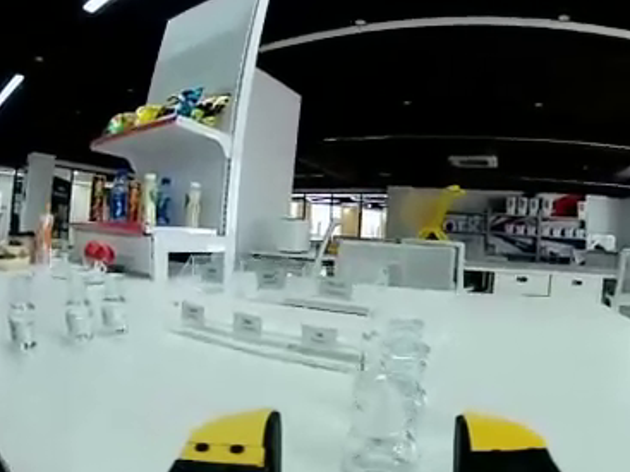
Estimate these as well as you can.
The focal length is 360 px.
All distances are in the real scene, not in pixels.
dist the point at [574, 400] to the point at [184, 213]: 1425 millimeters
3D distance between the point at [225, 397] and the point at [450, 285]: 1029 millimeters
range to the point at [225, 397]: 338 millimeters
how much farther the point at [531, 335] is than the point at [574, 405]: 293 millimeters
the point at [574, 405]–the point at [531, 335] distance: 321 millimeters
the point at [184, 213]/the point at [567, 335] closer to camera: the point at [567, 335]
